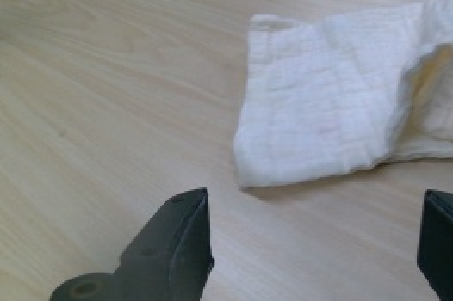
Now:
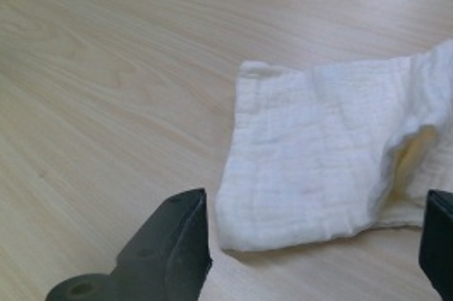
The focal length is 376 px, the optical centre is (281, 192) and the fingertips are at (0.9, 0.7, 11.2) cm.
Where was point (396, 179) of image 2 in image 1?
[413, 108]
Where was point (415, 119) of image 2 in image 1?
[431, 44]
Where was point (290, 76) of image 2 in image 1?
[301, 28]
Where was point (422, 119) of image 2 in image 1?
[438, 41]
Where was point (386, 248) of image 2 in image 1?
[405, 179]
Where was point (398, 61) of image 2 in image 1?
[410, 7]
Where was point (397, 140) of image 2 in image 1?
[413, 63]
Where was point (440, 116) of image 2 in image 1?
out of view
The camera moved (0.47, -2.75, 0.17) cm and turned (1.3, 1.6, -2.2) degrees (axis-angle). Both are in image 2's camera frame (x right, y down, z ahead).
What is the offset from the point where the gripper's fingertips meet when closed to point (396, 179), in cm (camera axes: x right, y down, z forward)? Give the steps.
Match in image 1: (413, 108)
Lens distortion: small
Without the rotation = (413, 108) rotated by (-1.3, -1.6, 2.2) degrees = (404, 123)
Disparity in y = 123 - 179 = -56 px
Pixels from centre = 123 - 192 = -69 px
Depth = (focal length · move down - pixels from centre · move ahead) / disparity = (376 · (-2.75) - (-69) · 0.17) / (-56) = (-1034 - (-11.73)) / (-56) = -1022.27 / (-56) = 18.3 cm
Right of the camera = (x - centre x) · depth / focal length = (396 - 281) · 18.3 / 376 = 5.6 cm
Down from the camera = (y - centre y) · depth / focal length = (179 - 192) · 18.3 / 376 = -0.6 cm
Offset = (right, down, depth) - fingertips = (5.6, -0.6, 18.3) - (0.9, 0.7, 11.2) = (4.7, -1.3, 7.1) cm
Would closing now pinch that exact spot? no
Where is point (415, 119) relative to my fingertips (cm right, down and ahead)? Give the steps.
Match in image 1: (431, 44)
Lens distortion: small
Without the rotation = (431, 44) rotated by (-1.3, -1.6, 2.2) degrees = (423, 61)
Disparity in y = 61 - 119 = -58 px
Pixels from centre = 61 - 192 = -131 px
Depth = (focal length · move down - pixels from centre · move ahead) / disparity = (376 · (-2.75) - (-131) · 0.17) / (-58) = (-1034 - (-22.27)) / (-58) = -1011.73 / (-58) = 17.4 cm
Right of the camera = (x - centre x) · depth / focal length = (415 - 281) · 17.4 / 376 = 6.2 cm
Down from the camera = (y - centre y) · depth / focal length = (119 - 192) · 17.4 / 376 = -3.4 cm
Offset = (right, down, depth) - fingertips = (6.2, -3.4, 17.4) - (0.9, 0.7, 11.2) = (5.3, -4.1, 6.2) cm
Would closing now pinch that exact spot? no
